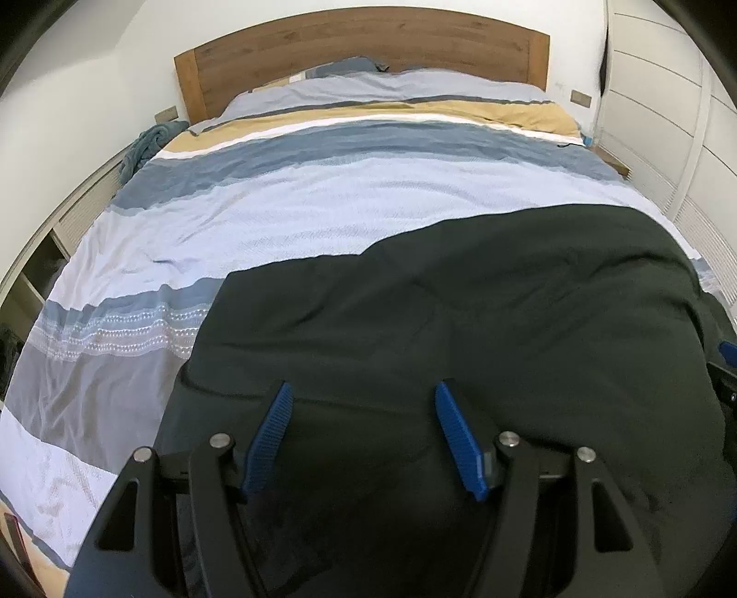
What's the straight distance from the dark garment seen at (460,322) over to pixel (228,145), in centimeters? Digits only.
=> 87.3
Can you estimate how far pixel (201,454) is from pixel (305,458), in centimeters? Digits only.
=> 5.5
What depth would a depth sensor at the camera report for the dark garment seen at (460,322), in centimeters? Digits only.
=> 14.4
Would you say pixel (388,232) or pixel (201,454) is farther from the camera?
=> pixel (388,232)
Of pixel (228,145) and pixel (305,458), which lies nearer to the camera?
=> pixel (305,458)
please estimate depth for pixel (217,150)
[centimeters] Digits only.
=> 66.4
